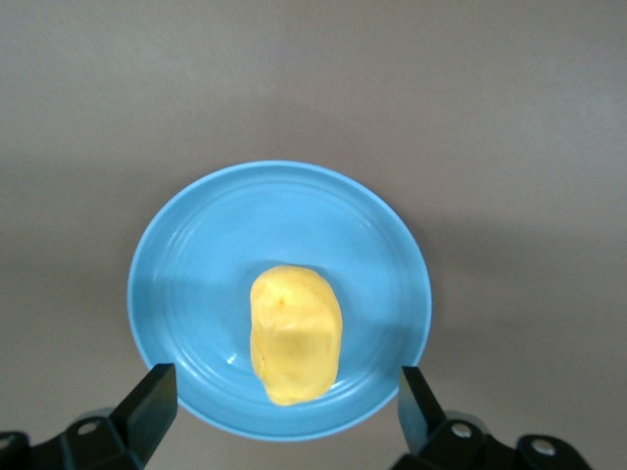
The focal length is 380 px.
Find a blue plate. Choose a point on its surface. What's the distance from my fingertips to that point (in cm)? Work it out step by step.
Where the fingertips would meet: pixel (291, 374), depth: about 16.4 cm
Blue plate: pixel (251, 217), depth: about 25.1 cm
Ahead = object depth - fingertip depth = 25.1 - 16.4 = 8.7 cm
Right of the fingertips: about -3.2 cm
Down from the fingertips: about -7.2 cm
Total distance = sqrt(ahead^2 + right^2 + down^2) = sqrt(8.7^2 + (-3.2)^2 + (-7.2)^2) = 11.7 cm
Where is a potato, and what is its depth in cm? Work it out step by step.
Location: (295, 307)
Edges: (295, 266), (297, 401)
Span in the image = sqrt((297 - 295)^2 + (401 - 266)^2) = 135 px
Physical span: about 8.4 cm
Distance from the camera = focal length * physical span / span in the image = 380 * 8.4 / 135 = 23.6 cm
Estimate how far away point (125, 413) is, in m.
0.114
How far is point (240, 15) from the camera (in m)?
0.231
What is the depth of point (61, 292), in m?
0.275
